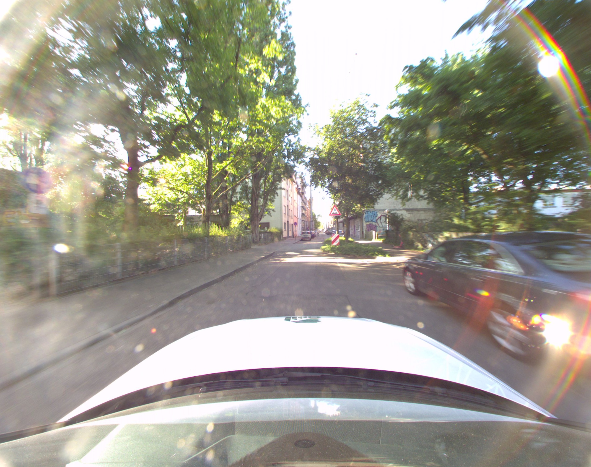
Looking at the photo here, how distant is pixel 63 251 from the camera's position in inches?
204

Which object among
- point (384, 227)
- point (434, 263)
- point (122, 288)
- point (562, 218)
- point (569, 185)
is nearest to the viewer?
point (434, 263)

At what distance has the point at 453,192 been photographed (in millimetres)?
19058

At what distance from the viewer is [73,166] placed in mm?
5793

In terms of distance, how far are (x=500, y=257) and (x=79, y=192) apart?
39.3 metres

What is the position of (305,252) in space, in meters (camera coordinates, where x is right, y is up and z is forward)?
(0.45, -1.42, 15.90)

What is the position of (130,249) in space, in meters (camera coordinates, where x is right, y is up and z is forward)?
(-5.39, -0.56, 7.06)

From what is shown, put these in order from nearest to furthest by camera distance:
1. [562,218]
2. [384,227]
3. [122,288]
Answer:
1. [122,288]
2. [562,218]
3. [384,227]

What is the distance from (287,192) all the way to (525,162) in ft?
115

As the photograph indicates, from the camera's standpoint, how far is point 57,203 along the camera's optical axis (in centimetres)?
2909

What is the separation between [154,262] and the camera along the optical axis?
27.7ft

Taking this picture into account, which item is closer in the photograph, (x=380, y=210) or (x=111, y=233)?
(x=111, y=233)

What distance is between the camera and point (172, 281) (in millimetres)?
6761

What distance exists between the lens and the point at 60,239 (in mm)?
5134

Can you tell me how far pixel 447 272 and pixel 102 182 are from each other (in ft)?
121

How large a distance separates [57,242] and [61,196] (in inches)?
1158

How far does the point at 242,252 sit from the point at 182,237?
635 centimetres

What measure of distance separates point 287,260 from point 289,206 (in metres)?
31.0

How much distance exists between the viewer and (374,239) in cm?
2642

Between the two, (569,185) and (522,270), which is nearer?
(522,270)

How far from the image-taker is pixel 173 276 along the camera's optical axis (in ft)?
24.2

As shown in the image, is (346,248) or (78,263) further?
(346,248)

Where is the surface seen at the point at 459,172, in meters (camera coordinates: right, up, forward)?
(8.69, 3.22, 12.02)
